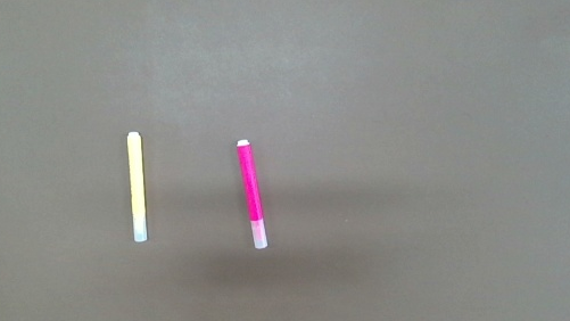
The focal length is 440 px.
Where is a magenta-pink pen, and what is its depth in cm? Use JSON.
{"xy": [244, 147], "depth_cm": 52.2}
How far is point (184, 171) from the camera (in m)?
0.534
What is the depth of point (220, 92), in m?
0.518
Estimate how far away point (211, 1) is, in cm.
50.1
